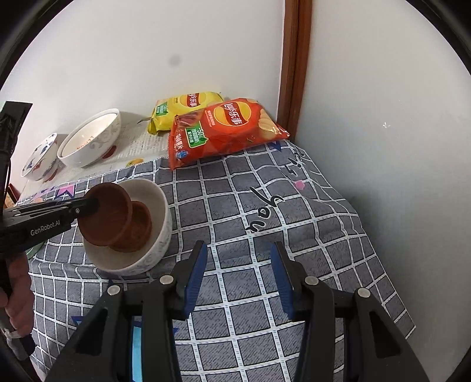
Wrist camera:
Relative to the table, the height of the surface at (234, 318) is 0 cm.
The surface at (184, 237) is 0 cm above the table.
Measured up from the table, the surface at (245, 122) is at 6 cm.
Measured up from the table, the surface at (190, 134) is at 5 cm.
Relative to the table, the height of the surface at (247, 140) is 3 cm.
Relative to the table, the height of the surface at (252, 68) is 9 cm.
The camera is 20 cm above the table.
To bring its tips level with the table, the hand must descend 8 cm.
